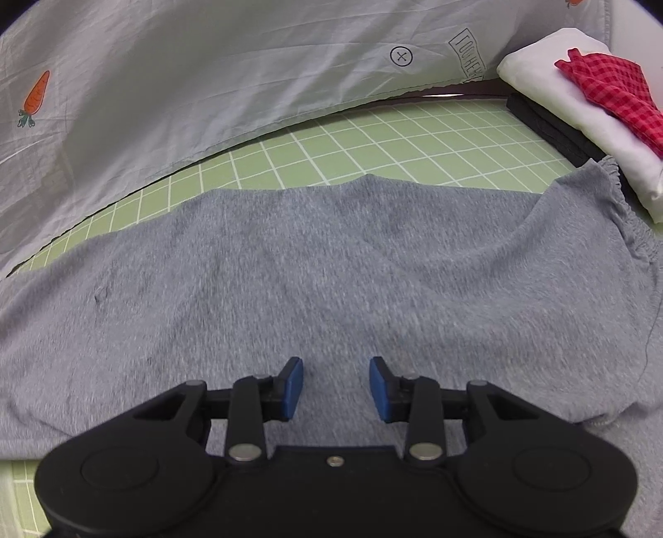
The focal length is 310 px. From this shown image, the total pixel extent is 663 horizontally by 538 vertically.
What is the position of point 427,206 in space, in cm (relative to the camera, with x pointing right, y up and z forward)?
(7.1, 6.5, 23.6)

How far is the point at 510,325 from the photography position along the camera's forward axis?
16.0 cm

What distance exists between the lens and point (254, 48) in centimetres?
25.7

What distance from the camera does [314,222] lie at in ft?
0.742

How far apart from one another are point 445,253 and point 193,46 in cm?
32.5

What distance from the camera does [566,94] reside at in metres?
0.264

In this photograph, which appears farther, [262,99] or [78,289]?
[262,99]

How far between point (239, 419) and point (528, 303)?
0.592 ft

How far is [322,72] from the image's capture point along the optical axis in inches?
11.79

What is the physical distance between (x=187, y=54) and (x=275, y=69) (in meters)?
0.104

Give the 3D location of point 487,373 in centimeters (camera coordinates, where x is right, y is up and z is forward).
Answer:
(8.1, -4.7, 14.9)

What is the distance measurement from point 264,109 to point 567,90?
15.70 inches

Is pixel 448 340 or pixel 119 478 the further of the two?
pixel 448 340

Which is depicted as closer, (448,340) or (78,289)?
(448,340)

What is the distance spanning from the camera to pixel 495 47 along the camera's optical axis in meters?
0.312

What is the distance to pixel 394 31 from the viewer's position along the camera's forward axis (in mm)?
275

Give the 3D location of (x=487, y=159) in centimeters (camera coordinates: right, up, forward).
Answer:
(17.3, 14.9, 30.9)

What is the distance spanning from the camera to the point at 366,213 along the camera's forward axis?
23.2 centimetres

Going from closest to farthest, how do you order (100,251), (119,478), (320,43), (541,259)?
(119,478)
(541,259)
(100,251)
(320,43)

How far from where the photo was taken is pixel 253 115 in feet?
1.017

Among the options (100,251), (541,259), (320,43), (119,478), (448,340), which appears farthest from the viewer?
(320,43)

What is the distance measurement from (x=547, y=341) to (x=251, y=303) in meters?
0.187

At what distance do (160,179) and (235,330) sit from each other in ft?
0.818
